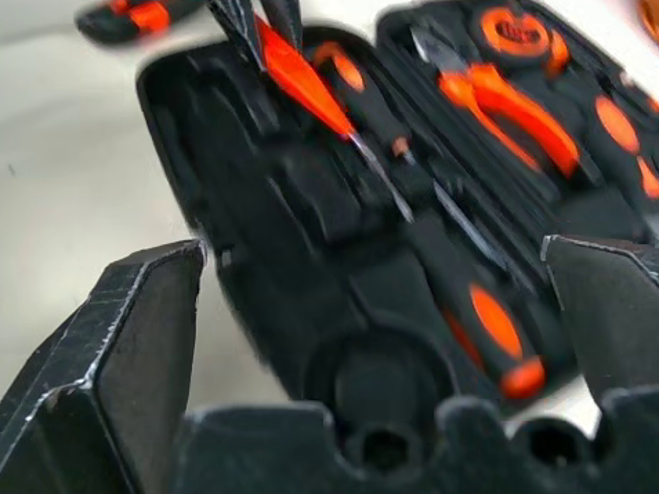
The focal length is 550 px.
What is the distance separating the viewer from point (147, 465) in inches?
2.71

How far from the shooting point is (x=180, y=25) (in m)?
0.352

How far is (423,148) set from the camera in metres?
0.282

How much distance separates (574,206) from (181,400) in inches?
9.23

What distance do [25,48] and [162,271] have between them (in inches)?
11.98

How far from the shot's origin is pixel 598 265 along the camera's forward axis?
3.34 inches

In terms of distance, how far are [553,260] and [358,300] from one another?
12.9 cm

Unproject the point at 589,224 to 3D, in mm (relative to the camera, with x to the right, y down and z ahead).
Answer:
(127, -11, 262)

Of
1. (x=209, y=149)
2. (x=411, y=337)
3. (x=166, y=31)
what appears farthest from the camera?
(x=166, y=31)

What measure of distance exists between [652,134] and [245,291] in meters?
0.252

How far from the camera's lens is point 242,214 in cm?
24.6

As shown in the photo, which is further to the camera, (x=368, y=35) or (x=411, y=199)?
(x=368, y=35)

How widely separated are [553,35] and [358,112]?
6.38 inches

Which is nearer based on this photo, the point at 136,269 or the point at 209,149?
the point at 136,269

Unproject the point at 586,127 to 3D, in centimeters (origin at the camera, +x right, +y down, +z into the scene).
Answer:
(14.3, -6.7, 29.9)

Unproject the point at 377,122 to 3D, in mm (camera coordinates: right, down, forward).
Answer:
(26, -66, 287)

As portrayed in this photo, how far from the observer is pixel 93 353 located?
0.204 feet

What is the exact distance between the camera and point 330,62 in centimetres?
30.9

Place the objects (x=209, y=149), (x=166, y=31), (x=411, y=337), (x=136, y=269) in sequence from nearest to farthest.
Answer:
1. (x=136, y=269)
2. (x=411, y=337)
3. (x=209, y=149)
4. (x=166, y=31)

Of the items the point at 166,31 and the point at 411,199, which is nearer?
the point at 411,199

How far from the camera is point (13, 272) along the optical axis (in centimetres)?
23.2

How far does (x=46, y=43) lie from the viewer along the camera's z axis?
1.056ft

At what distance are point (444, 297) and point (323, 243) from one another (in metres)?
0.058
